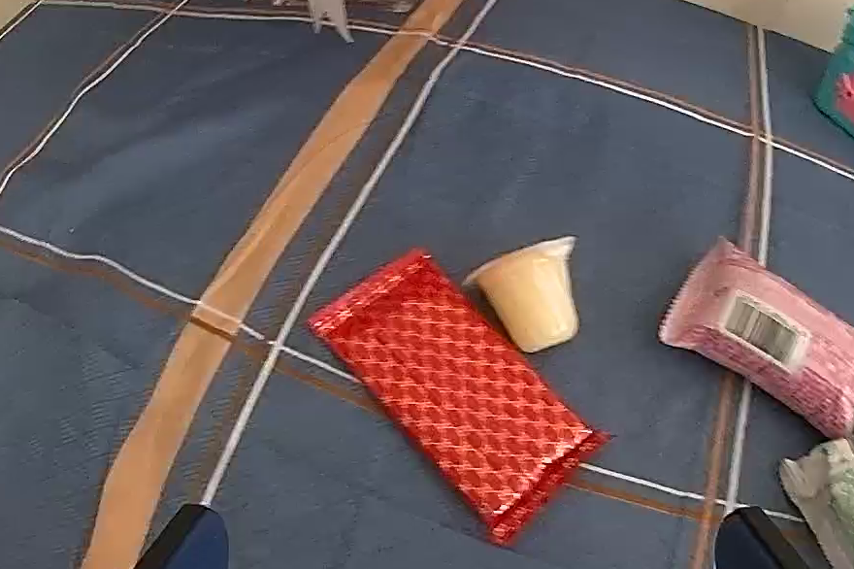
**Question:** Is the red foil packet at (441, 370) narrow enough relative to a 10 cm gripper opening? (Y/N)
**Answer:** Y.

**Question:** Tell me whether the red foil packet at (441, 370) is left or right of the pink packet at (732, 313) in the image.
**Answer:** left

